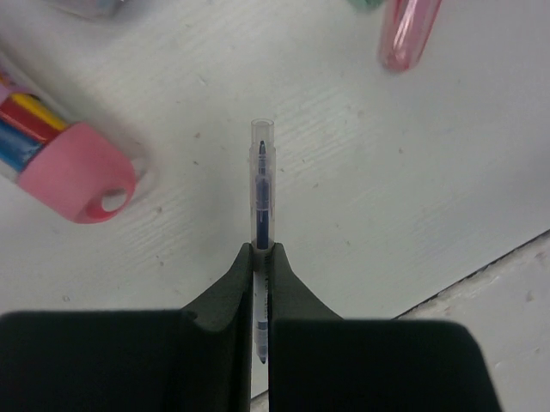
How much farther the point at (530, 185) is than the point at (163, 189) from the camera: 3.7 cm.
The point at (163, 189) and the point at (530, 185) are 24.5 cm apart.
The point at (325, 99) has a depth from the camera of 19.0 cm.
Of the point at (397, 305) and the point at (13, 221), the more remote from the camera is the point at (397, 305).
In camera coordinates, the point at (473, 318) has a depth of 25.8 cm.
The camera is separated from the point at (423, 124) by 20.4 cm.
